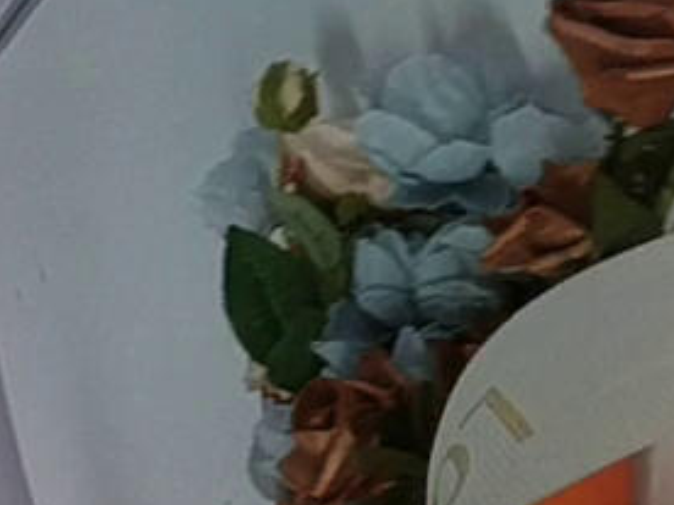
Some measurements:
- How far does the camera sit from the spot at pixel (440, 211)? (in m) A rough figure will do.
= 0.27
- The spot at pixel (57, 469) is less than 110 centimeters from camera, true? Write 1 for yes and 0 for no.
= 1
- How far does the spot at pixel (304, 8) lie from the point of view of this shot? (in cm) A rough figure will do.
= 37
